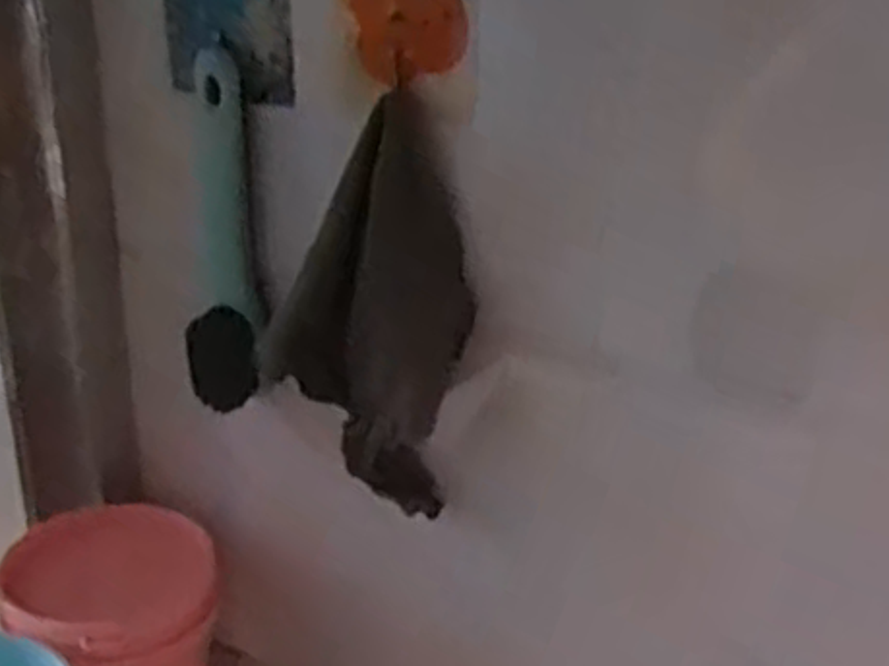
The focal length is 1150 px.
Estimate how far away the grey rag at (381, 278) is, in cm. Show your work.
Edge pixels: (417, 92), (351, 476)
Actual size ≈ 19.9 cm
Size in pixels = √((417 − 351)² + (476 − 92)²) = 390 px
Depth = focal length × actual size / size in pixels = 1150 × 19.9 / 390 = 58.7 cm
